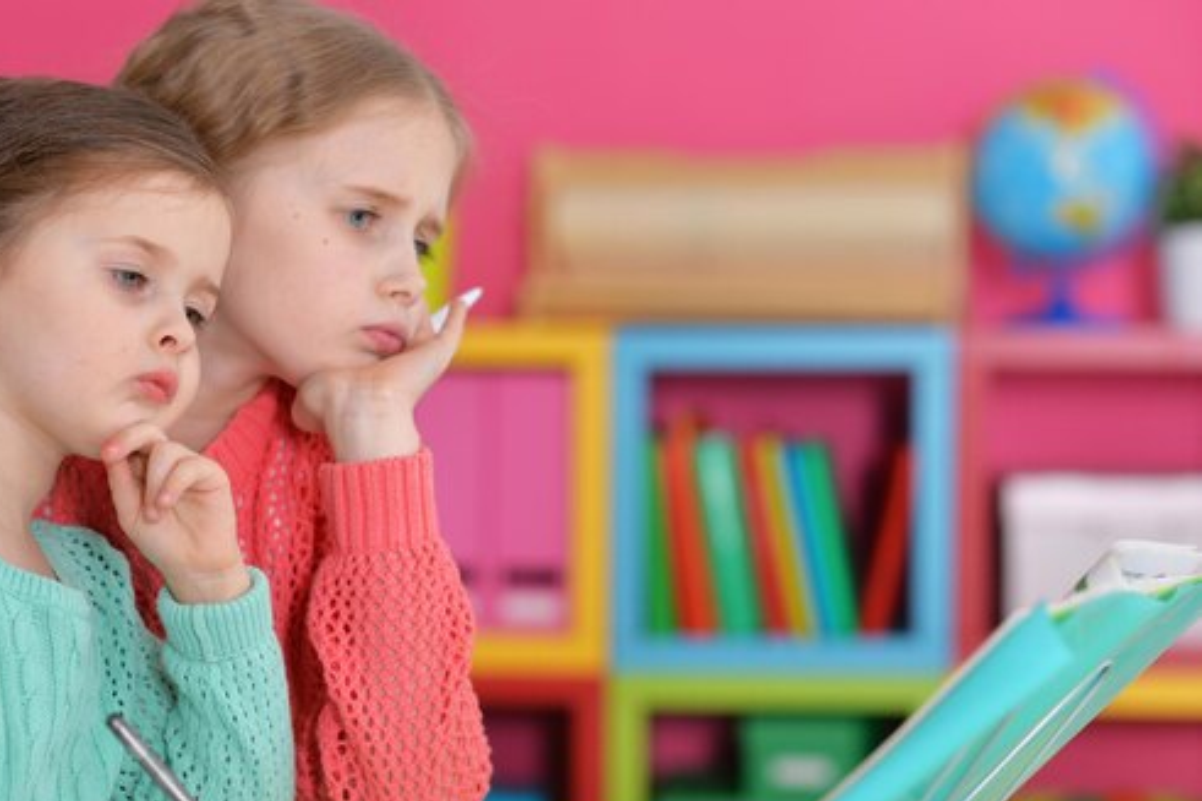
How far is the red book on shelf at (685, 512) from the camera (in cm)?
313.1
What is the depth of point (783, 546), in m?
3.117
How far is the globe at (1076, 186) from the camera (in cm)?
321.7
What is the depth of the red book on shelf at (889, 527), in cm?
315.8
